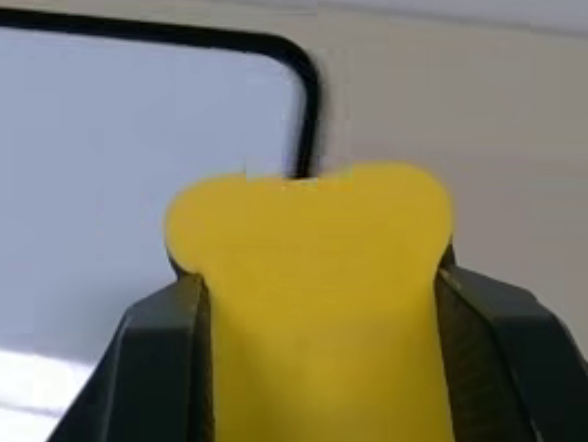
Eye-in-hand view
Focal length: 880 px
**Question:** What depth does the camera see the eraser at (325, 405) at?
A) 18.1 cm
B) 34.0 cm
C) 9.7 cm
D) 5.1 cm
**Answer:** C

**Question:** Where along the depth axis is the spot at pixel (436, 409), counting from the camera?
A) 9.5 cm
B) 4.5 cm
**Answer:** A

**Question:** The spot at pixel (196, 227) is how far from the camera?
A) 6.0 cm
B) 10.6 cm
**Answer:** B

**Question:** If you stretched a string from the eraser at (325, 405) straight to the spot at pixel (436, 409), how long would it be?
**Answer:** 1.2 cm

